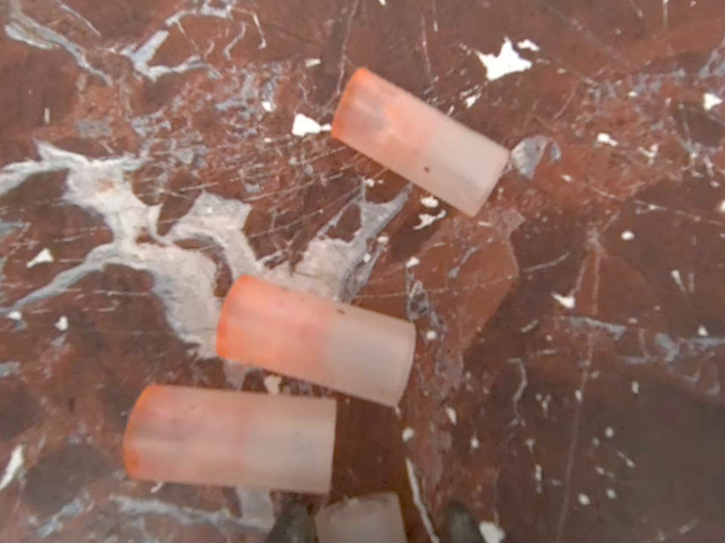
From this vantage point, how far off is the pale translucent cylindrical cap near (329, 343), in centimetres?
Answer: 9.7 cm.
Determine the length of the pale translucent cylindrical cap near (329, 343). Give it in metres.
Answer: 0.036 m.
